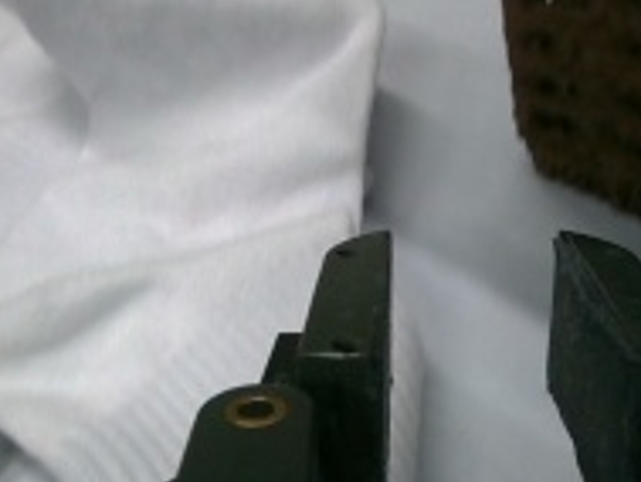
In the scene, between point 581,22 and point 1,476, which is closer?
point 581,22

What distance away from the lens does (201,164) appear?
18.1 centimetres

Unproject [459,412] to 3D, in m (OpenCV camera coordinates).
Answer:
(0.028, 0.034, 0.146)

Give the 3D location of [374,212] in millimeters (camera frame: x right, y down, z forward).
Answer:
(14, -7, 178)

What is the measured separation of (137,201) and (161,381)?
2.11 inches

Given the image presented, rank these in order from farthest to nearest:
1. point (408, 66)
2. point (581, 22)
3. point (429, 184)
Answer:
point (408, 66) > point (429, 184) > point (581, 22)

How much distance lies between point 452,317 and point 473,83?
0.07 meters

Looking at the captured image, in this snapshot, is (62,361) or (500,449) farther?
(62,361)

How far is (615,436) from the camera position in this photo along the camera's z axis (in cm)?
7.3

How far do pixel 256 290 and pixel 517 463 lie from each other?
62 millimetres

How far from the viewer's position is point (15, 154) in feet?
0.67

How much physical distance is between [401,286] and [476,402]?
0.03m

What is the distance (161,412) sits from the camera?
0.14 meters

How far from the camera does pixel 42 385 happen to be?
0.16 metres

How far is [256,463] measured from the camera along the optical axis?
6.3 cm

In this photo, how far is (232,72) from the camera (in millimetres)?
186

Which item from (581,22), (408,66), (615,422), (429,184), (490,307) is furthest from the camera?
(408,66)

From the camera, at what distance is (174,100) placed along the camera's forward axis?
19.2cm

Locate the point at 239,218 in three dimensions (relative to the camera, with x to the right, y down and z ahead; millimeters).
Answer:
(-18, -5, 173)

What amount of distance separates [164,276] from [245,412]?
96mm

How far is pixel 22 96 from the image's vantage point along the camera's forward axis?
22.0 cm

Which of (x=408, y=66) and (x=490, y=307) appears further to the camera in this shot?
(x=408, y=66)

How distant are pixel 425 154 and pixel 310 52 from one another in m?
0.04
